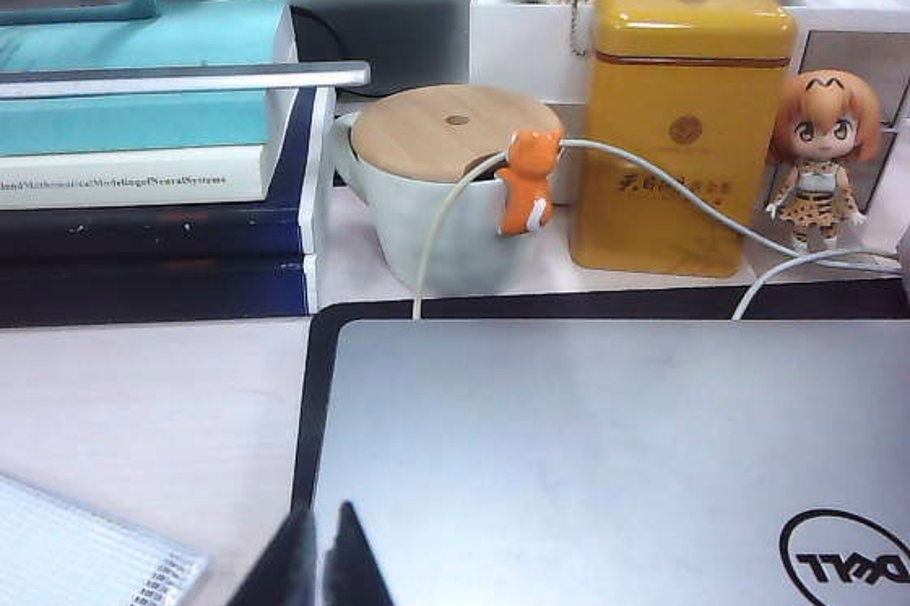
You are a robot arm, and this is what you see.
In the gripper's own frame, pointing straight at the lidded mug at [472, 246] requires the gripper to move down.
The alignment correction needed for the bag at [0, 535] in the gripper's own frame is 13.3 cm to the left and 14.8 cm down.
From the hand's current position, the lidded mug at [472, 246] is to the right.
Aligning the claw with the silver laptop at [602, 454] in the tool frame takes 7.5 cm to the right and 11.7 cm down.
